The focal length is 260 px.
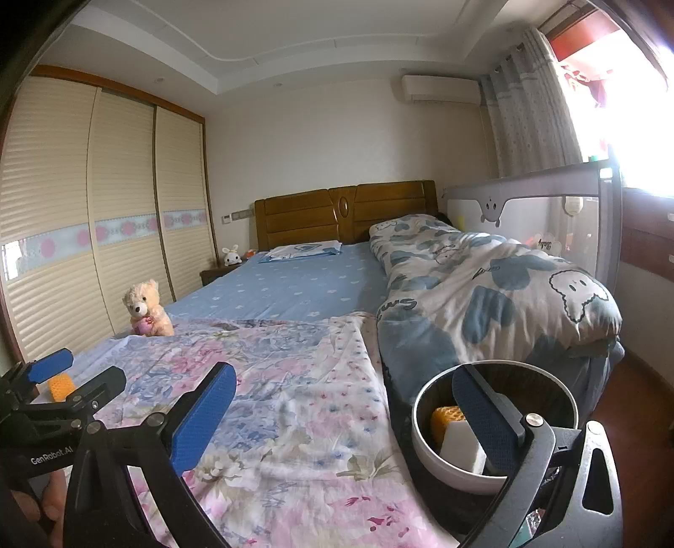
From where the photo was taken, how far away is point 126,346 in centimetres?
53.6

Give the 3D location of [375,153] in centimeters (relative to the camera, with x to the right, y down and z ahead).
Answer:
(31.1, -130.9, 225.6)

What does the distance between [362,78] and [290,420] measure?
2.874m

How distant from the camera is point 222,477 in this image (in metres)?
0.194

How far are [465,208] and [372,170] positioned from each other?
102.3 cm

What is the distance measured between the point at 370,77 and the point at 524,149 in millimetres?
1643

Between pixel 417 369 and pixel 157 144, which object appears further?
pixel 157 144

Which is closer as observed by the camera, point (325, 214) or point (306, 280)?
point (306, 280)

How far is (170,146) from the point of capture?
1772mm

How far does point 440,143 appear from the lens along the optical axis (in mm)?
2150

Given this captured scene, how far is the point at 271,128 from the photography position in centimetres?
225.3

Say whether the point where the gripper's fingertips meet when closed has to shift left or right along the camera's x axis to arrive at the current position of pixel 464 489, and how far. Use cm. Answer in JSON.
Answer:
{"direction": "right", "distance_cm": 10.8}

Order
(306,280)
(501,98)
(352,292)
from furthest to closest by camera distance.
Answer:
(501,98), (306,280), (352,292)

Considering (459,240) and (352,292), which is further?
(459,240)

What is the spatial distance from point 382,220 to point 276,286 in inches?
55.75

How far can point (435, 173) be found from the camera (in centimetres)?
224.2

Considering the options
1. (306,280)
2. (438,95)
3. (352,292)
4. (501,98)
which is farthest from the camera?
(438,95)

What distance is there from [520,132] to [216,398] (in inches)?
98.18

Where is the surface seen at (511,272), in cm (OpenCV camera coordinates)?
(40.2, -4.0, 52.6)

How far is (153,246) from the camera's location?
170.5cm

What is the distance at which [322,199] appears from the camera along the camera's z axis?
7.754 ft

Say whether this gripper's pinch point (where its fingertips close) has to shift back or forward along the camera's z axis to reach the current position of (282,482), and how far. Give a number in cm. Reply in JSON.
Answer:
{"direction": "forward", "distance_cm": 6.5}

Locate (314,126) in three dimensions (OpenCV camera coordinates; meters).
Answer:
(-0.280, -1.631, 2.226)

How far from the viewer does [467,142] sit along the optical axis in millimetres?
2105

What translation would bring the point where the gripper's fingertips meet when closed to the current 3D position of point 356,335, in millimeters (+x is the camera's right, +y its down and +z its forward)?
(25, 52, 364)

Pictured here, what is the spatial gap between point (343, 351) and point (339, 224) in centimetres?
207.8

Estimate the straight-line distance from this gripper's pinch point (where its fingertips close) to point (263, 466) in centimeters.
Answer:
19.0
